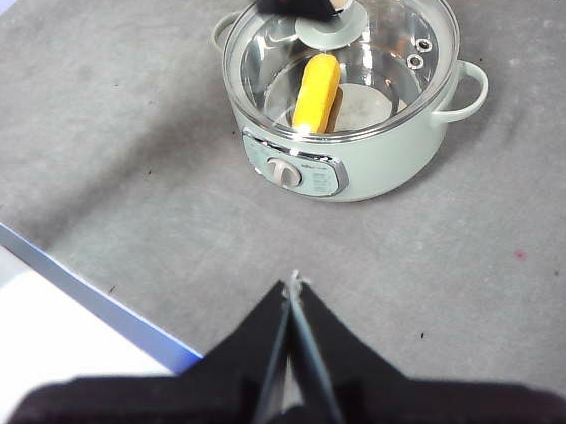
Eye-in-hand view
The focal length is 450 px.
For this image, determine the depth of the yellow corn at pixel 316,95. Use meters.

0.497 m.

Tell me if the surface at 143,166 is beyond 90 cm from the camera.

Nope.

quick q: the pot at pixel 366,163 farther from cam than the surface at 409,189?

Nope.

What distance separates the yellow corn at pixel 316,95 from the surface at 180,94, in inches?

9.6 in.

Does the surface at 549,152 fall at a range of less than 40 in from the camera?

Yep.

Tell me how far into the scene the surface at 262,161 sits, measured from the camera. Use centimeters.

47.6 cm.

